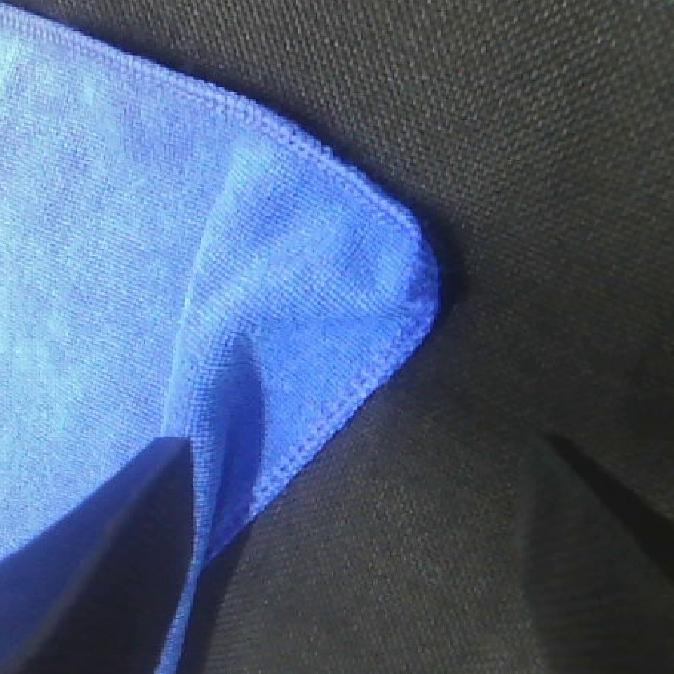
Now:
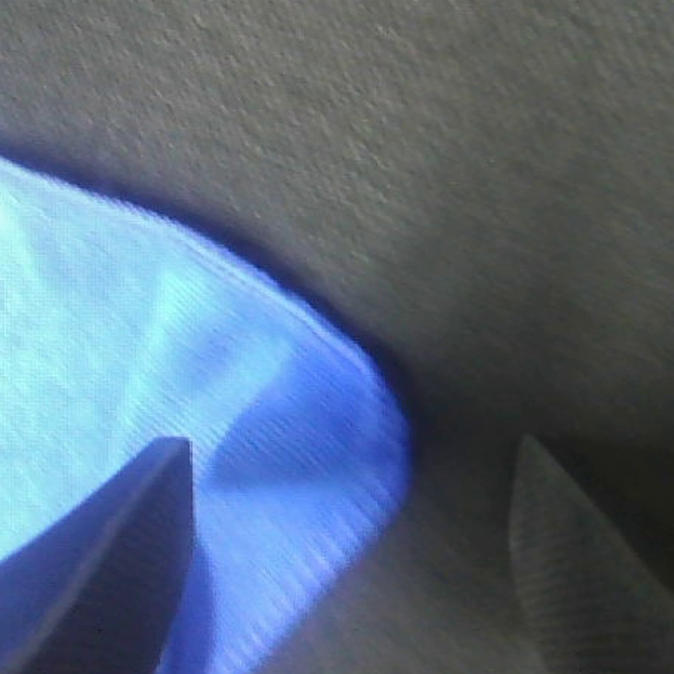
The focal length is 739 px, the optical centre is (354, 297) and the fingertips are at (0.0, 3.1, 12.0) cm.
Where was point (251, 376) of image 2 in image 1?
[306, 229]
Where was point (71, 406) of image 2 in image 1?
[145, 259]
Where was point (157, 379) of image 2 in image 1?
[225, 233]
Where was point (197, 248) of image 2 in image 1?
[264, 119]
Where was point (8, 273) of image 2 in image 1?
[93, 142]
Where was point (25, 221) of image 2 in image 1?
[111, 95]
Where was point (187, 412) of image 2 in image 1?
[250, 261]
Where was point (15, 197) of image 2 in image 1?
[103, 73]
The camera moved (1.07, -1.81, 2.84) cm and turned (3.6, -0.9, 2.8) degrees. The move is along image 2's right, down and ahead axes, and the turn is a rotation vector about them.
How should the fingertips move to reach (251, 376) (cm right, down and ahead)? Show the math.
Match in image 1: (306, 229)
Lens distortion: small
With the camera's turn undone = (306, 229) rotated by (-3.6, 0.9, -2.8) degrees = (316, 278)
Disparity in y = 278 - 376 = -98 px
Pixels from centre = 278 - 297 = -19 px
Depth = (focal length × move down - pixels from centre × move ahead) / disparity = (739 × (-1.81) - (-19) × 2.84) / (-98) = (-1337.59 - (-53.96)) / (-98) = -1283.63 / (-98) = 13.1 cm
Right of the camera = (x - centre x) × depth / focal length = (251 - 354) × 13.1 / 739 = -1.8 cm
Down from the camera = (y - centre y) × depth / focal length = (376 - 297) × 13.1 / 739 = 1.4 cm
Offset = (right, down, depth) - fingertips = (-1.8, 1.4, 13.1) - (0.0, 3.1, 12.0) = (-1.8, -1.7, 1.1) cm
Would closing now pinch that exact spot? no
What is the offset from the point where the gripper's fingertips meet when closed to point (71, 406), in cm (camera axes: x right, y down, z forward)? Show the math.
Match in image 1: (145, 259)
Lens distortion: small
With the camera's turn undone = (145, 259) rotated by (-3.6, 0.9, -2.8) degrees = (157, 315)
Disparity in y = 315 - 406 = -91 px
Pixels from centre = 315 - 297 = 18 px
Depth = (focal length × move down - pixels from centre × move ahead) / disparity = (739 × (-1.81) - 18 × 2.84) / (-91) = (-1337.59 - 51.12) / (-91) = -1388.71 / (-91) = 15.3 cm
Right of the camera = (x - centre x) × depth / focal length = (71 - 354) × 15.3 / 739 = -5.9 cm
Down from the camera = (y - centre y) × depth / focal length = (406 - 297) × 15.3 / 739 = 2.3 cm
Offset = (right, down, depth) - fingertips = (-5.9, 2.3, 15.3) - (0.0, 3.1, 12.0) = (-5.9, -0.8, 3.3) cm
Would closing now pinch that exact spot? no
